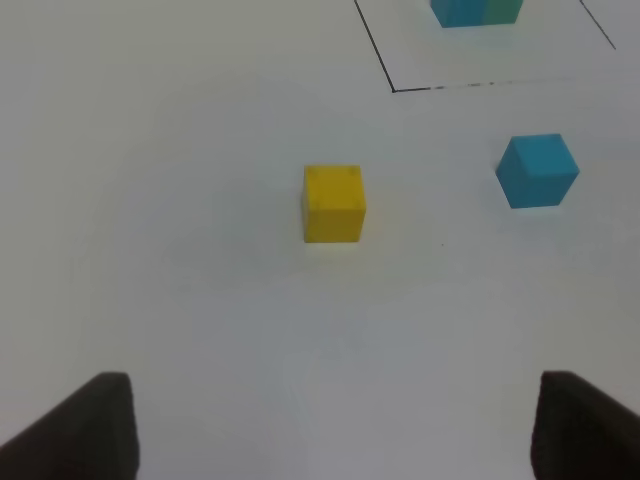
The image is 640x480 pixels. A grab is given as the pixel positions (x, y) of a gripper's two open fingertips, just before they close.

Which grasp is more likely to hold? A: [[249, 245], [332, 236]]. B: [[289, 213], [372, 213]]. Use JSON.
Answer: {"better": "B", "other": "finger_hits_object"}

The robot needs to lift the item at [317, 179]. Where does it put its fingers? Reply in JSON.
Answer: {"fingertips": [[289, 214], [373, 212]]}

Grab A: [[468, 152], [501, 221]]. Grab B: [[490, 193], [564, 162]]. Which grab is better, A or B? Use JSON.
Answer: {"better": "B", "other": "misses"}

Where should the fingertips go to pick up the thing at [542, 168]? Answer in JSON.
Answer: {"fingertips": [[485, 187], [581, 184]]}

